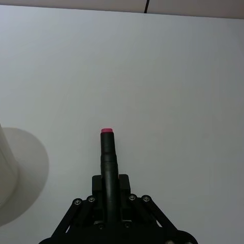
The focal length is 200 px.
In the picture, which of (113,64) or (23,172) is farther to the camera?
(113,64)

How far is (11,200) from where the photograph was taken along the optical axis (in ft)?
0.561

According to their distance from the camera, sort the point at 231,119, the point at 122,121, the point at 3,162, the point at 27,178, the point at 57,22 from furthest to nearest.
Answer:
1. the point at 57,22
2. the point at 231,119
3. the point at 122,121
4. the point at 27,178
5. the point at 3,162

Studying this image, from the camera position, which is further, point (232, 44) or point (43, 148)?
point (232, 44)

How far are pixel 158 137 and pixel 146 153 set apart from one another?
0.085 ft

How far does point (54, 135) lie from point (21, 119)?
0.044 meters

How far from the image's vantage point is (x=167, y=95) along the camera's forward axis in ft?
0.874

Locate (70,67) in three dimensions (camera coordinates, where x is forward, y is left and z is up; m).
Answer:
(0.268, 0.070, 0.075)

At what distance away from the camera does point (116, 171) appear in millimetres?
167

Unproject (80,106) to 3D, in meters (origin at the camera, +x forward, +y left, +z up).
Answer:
(0.237, 0.050, 0.019)

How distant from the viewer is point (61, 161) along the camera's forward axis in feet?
0.649

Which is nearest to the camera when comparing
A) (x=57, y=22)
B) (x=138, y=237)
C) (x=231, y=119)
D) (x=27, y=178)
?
(x=138, y=237)

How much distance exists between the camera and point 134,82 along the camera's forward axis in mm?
270

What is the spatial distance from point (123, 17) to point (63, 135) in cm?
24.5

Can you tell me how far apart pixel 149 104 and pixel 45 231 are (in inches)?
6.96

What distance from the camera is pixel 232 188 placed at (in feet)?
0.677

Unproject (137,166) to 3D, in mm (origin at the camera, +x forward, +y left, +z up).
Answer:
(207, -16, -46)

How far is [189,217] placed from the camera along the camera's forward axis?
18.7 cm

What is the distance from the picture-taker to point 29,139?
0.205 metres

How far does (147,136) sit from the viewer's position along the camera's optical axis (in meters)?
0.229

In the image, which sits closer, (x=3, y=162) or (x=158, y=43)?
(x=3, y=162)

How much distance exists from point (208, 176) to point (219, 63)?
0.189 m

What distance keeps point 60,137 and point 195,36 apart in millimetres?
283
